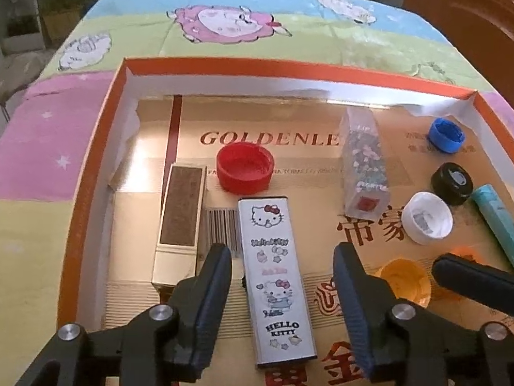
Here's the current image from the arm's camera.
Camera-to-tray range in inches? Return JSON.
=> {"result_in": 5.1}
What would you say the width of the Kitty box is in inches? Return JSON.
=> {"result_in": 0.9}
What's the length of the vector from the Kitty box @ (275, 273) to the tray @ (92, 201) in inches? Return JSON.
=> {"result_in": 3.6}
